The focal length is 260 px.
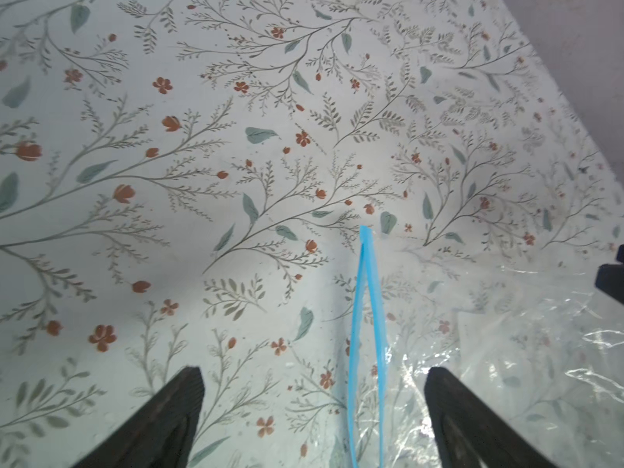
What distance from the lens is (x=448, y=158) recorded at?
33.4cm

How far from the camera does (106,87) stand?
0.237 metres

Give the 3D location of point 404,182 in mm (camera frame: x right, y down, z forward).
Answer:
(107, -57, 304)

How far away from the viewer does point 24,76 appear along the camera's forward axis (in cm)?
22.0

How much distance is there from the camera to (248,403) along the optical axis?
0.206 m

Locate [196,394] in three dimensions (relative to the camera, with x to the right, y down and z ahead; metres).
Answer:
(-0.039, 0.051, 0.089)

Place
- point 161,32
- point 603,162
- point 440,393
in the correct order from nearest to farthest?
point 440,393 → point 161,32 → point 603,162

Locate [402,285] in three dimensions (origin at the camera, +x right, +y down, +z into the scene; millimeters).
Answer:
(93, 50, 269)

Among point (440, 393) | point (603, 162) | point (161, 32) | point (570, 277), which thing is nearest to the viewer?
point (440, 393)

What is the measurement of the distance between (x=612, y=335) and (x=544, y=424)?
0.168 metres

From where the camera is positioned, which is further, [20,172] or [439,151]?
[439,151]

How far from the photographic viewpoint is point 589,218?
1.264ft

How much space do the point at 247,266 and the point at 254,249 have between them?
16 millimetres

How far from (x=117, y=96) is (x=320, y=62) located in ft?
0.708

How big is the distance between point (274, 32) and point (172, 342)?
324 mm

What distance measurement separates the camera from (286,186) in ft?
0.856

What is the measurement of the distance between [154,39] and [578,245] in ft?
1.886

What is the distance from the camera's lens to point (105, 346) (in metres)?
0.190

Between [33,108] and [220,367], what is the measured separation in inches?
9.89

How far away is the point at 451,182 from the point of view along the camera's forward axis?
0.325m

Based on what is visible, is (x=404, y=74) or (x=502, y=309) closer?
(x=502, y=309)

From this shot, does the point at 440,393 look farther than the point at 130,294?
No

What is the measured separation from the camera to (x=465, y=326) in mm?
279
